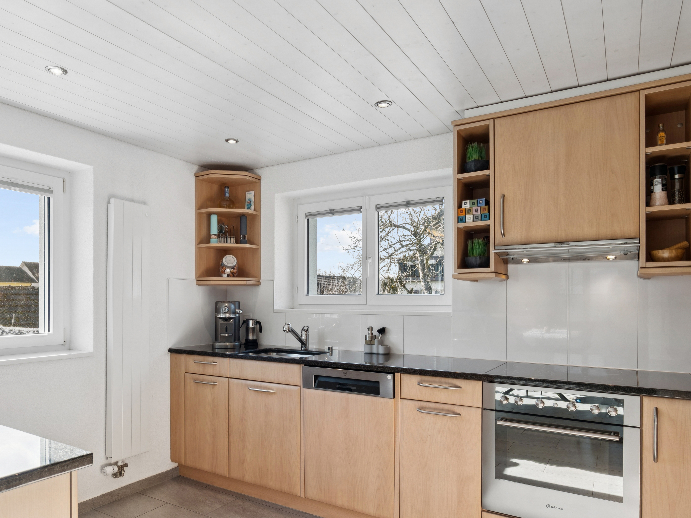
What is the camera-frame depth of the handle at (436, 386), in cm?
227.2
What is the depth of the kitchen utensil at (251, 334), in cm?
337.0
